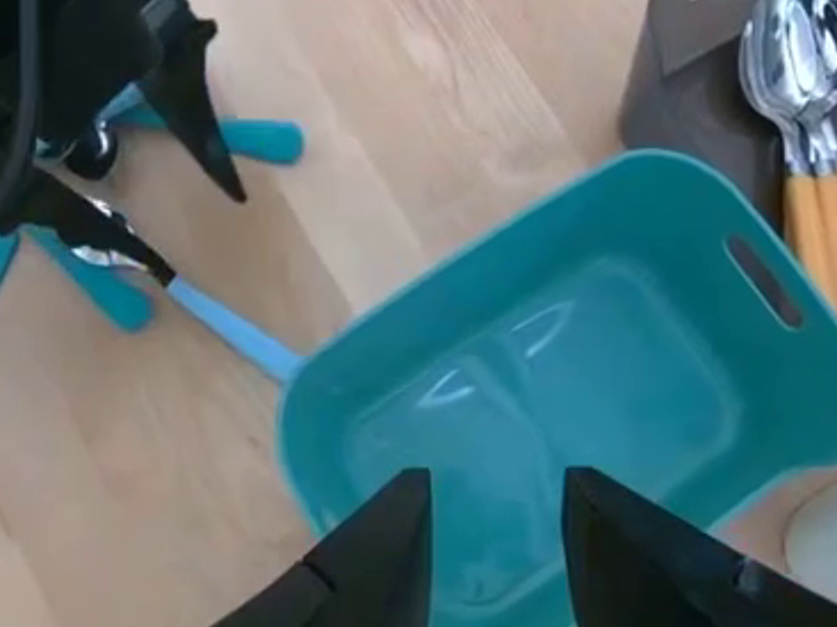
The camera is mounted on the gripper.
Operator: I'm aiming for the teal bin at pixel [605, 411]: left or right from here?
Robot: right
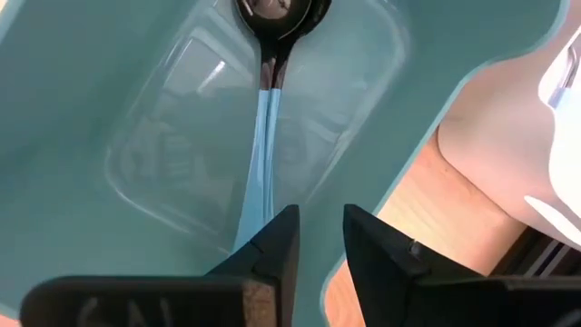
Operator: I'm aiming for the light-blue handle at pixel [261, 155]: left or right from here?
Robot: left
